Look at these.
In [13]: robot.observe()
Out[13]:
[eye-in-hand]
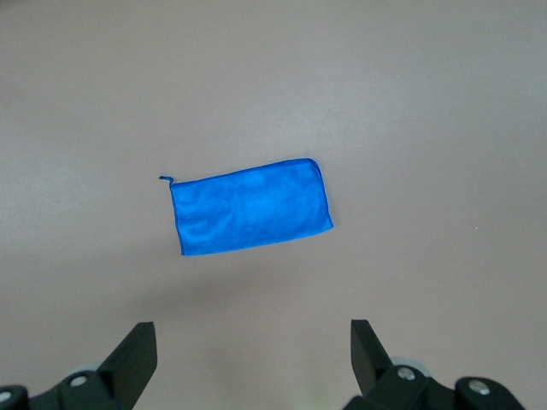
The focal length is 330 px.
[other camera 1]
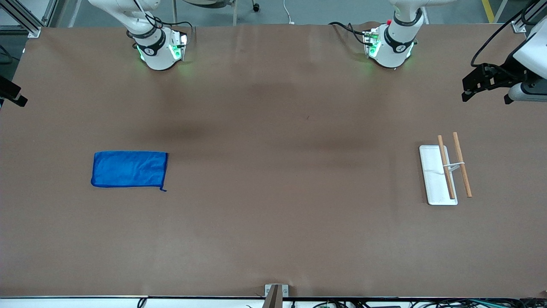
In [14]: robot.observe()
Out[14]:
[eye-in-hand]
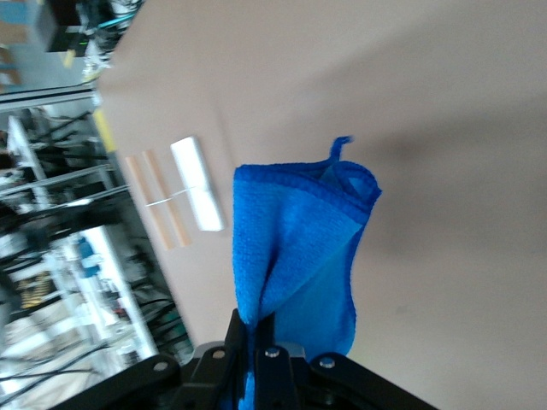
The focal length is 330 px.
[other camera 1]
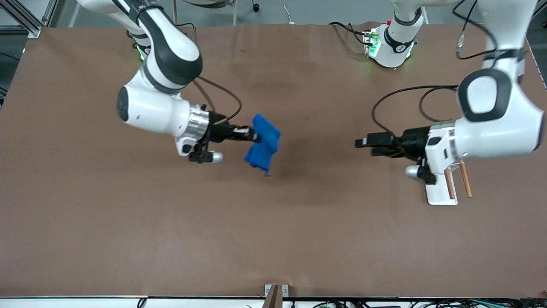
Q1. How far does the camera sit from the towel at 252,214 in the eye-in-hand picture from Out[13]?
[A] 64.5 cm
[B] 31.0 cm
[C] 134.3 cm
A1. [A]

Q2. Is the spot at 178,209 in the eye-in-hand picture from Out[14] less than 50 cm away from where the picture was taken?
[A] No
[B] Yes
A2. [A]

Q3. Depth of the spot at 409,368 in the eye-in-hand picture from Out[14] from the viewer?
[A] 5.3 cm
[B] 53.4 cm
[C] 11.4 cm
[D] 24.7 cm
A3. [B]

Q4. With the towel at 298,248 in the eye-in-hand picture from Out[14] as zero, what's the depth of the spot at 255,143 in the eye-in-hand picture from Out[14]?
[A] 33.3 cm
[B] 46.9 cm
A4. [B]

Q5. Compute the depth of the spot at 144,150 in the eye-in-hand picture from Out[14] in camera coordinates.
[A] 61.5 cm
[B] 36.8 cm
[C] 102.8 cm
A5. [C]

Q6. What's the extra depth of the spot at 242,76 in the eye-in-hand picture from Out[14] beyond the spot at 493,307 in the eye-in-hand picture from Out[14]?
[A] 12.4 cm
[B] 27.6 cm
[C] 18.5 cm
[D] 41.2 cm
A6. [C]

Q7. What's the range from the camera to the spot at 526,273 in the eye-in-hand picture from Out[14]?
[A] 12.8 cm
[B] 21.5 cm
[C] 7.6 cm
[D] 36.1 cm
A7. [D]

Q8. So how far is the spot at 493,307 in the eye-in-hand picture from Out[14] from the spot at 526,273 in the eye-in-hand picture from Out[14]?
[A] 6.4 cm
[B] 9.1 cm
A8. [A]

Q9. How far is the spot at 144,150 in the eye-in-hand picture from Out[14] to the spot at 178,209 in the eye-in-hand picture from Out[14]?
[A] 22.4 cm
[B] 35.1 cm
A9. [A]

